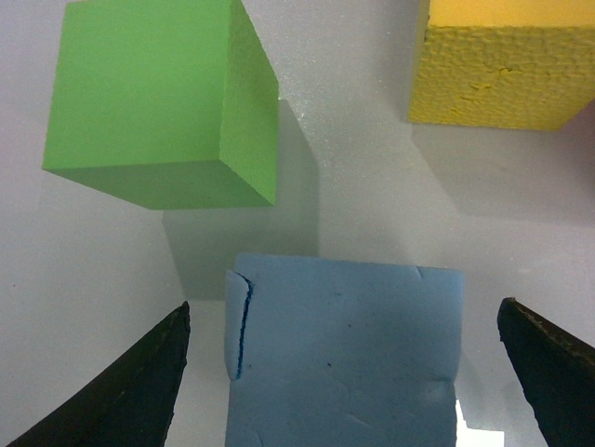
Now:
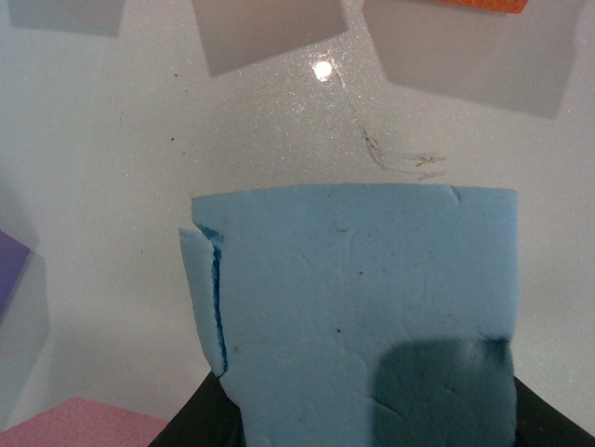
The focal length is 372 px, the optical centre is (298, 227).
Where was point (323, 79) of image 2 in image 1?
out of view
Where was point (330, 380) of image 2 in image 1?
moved
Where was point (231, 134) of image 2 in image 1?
out of view
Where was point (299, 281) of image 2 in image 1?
moved
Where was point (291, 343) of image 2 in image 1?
moved
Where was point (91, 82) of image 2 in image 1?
out of view
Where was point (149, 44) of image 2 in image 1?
out of view
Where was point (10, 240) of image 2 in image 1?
out of view
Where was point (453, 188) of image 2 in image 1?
moved
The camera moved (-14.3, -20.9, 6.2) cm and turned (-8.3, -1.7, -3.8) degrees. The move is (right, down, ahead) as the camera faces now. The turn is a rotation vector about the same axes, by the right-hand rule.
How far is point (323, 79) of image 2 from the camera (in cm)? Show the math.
Match in image 1: out of view, so can't triangulate
Depth: about 14.9 cm
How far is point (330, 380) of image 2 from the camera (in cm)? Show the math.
Match in image 1: it moved, so can't triangulate
Depth: about 6.2 cm
